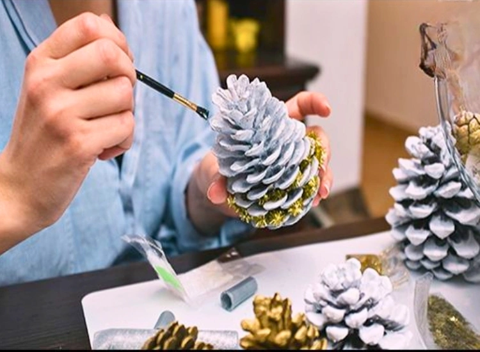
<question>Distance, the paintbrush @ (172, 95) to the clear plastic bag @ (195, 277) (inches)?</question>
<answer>6 inches.</answer>
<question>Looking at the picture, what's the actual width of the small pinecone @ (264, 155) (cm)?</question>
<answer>7 centimetres.</answer>
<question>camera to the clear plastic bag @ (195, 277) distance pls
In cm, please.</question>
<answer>84 centimetres.</answer>
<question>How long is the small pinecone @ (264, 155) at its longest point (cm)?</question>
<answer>12 centimetres.</answer>
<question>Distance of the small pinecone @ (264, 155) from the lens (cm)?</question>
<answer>77 centimetres.</answer>
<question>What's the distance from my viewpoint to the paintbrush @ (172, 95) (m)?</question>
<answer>0.80 metres.</answer>
